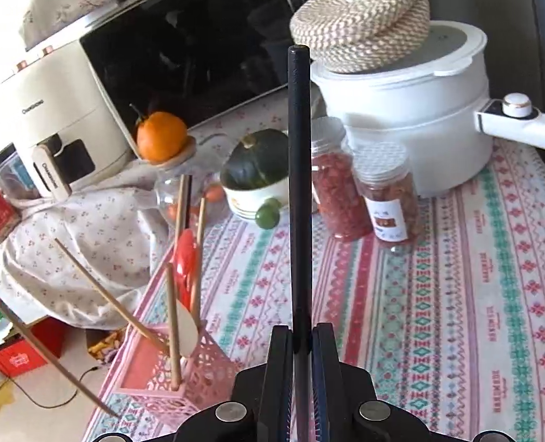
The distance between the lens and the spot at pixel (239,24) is 58.1 cm.
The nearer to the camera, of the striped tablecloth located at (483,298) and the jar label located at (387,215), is the striped tablecloth.
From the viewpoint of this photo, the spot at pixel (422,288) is 38.0 cm away.
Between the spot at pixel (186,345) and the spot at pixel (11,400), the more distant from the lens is the spot at pixel (11,400).
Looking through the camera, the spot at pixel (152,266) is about 76.9 cm away.
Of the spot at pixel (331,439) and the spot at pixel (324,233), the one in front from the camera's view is the spot at pixel (331,439).
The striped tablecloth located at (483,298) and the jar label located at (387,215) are 13.5 cm apart.
